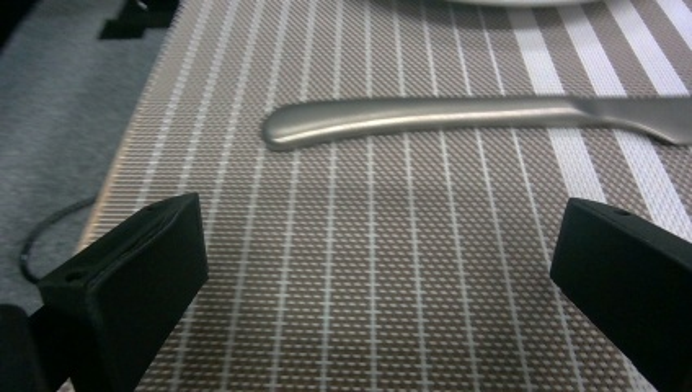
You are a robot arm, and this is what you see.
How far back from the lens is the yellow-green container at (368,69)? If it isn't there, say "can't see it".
can't see it
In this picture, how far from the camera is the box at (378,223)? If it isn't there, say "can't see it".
can't see it
Find the striped placemat. Give the pixel, then the depth in m. If it isn't there, say "can't see it".
(368,245), 0.111 m
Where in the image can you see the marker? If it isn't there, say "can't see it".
can't see it
Checking: how far is the steel knife at (456,118) from my camera right now? If it isn't there, say "can't see it".
about 0.133 m
